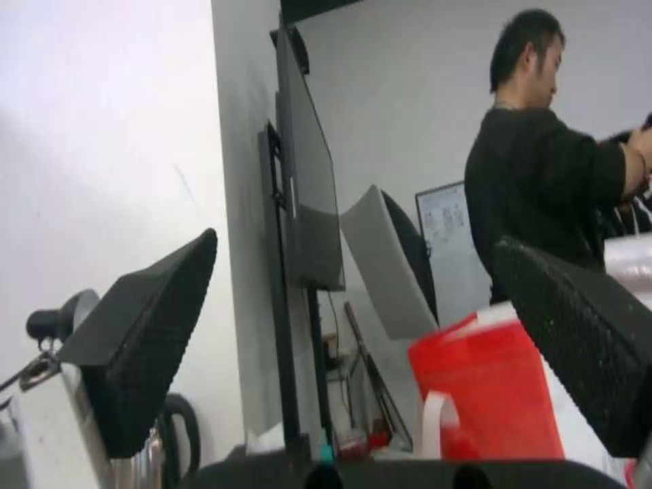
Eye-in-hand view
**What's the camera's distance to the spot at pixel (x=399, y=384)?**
9.2 ft.

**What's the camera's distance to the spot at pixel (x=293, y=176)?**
2.8 ft.

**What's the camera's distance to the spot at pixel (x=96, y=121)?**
3.2 ft.

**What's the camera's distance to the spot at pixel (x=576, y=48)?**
9.0 ft.

